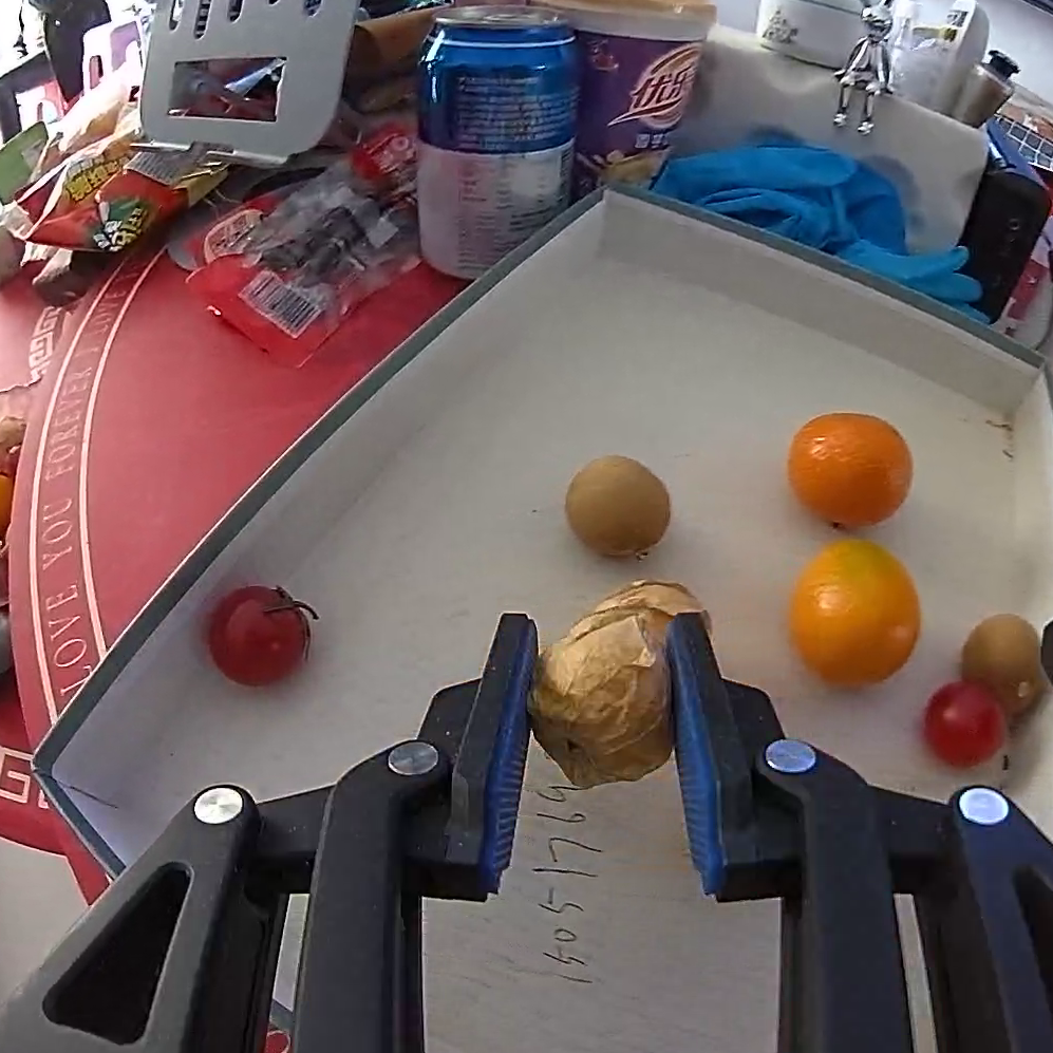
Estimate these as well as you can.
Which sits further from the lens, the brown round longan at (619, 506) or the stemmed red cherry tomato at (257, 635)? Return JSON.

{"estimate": "brown round longan"}

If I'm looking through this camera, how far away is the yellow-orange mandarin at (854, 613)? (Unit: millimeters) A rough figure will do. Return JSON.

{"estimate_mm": 138}

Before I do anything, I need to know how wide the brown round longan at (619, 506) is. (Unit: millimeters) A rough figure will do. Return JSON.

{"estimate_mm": 27}

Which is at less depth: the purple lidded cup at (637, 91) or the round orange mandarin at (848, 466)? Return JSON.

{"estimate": "round orange mandarin"}

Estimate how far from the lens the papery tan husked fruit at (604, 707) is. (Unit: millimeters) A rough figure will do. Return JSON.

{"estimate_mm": 99}

